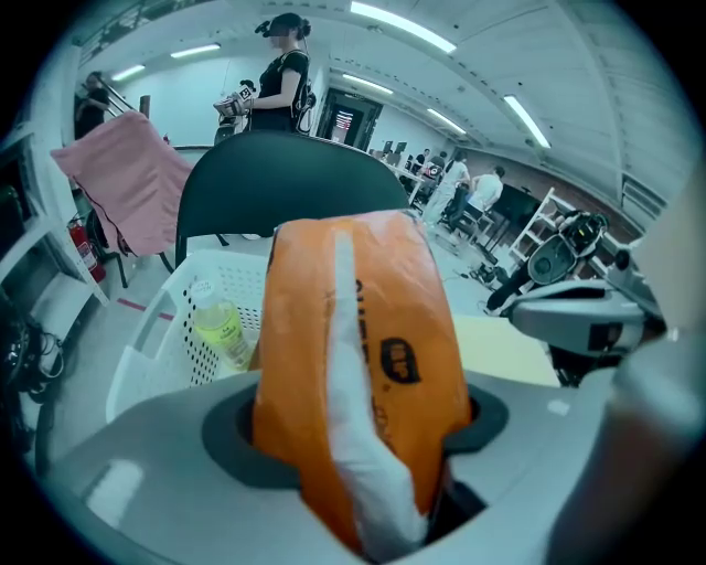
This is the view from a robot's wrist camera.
What's the z-distance of the spot at (x=227, y=273) from the camera?
Approximately 22.3 centimetres.
Camera distance of the spot at (x=346, y=172)?
Approximately 25.4 centimetres.
distance from camera to the spot at (x=459, y=245)?
Approximately 293.8 centimetres.
Depth reading at the spot at (x=344, y=199)?
Approximately 27.0 centimetres.
Check whether the distance from the camera to the spot at (x=218, y=204) is below 10 centimetres.
No.
Give me the depth of the spot at (x=303, y=155).
Approximately 22.5 centimetres.
Camera-to-spot at (x=366, y=181) range?
Approximately 26.7 centimetres.
